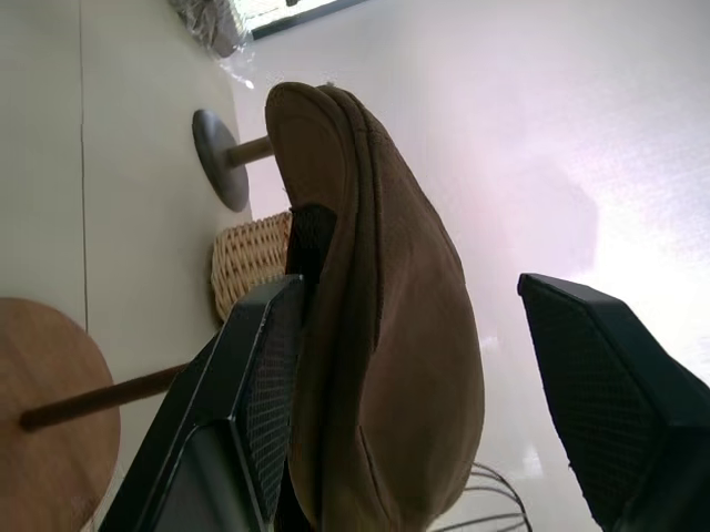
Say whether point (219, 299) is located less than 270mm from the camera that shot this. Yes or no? No
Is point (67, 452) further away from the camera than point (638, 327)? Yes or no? Yes
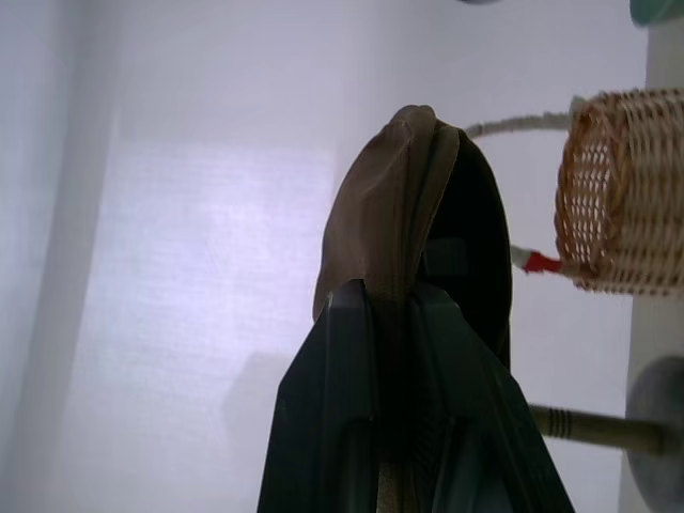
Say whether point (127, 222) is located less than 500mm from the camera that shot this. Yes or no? No
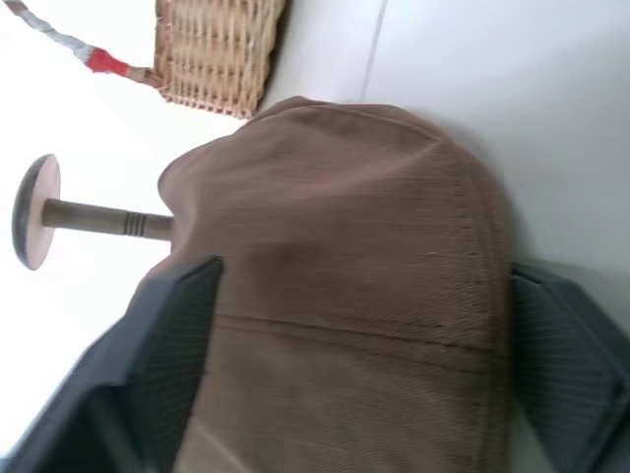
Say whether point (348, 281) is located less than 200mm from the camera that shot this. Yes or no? Yes
